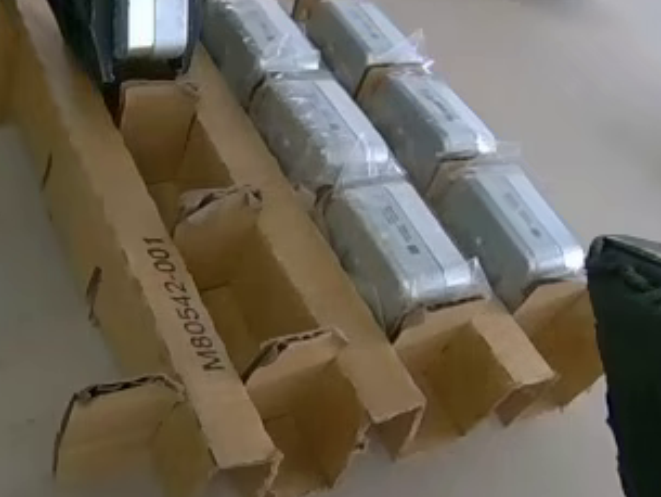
the depth at the surface at (323, 150)? Answer in cm. A rough figure will do. Spell it out.
twenty-five centimetres

What distance separates the surface at (232, 55) from the cardboard divider tray at pixel (176, 322)? Answer in cm. A rough figure will do. Spell it out.
eleven centimetres

How distant is the surface at (306, 409) from the surface at (323, 150)? Answer in cm. A rough figure will do. Spell it out.
seven centimetres

Estimate the distance between the camera and the cardboard divider tray at pixel (176, 322). Answer in cm. A rough figure will do. Spell it out.
twenty-one centimetres

Compute the norm of the vector from the surface at (276, 391) to the surface at (354, 463). Answer in cm. A rough figure will do. Spell it out.
four centimetres

Give me the range from the camera to the surface at (276, 391). Answer in cm. A rough figure will do. Spell it out.
twenty-two centimetres

